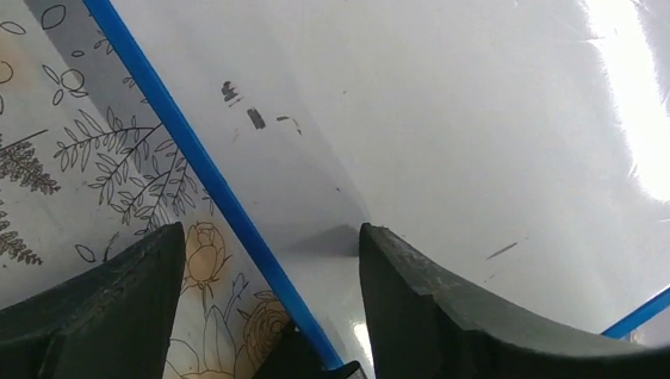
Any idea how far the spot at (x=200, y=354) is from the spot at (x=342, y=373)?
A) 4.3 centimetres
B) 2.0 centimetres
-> A)
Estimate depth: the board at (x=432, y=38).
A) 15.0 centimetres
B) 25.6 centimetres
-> A)
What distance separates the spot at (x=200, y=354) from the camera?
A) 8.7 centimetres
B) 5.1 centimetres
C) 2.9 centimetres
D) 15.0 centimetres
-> D)
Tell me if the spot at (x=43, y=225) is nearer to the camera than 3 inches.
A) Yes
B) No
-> B)
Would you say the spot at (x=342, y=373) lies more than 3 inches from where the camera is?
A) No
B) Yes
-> B)
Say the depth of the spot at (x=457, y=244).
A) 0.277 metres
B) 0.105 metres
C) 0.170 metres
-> C)
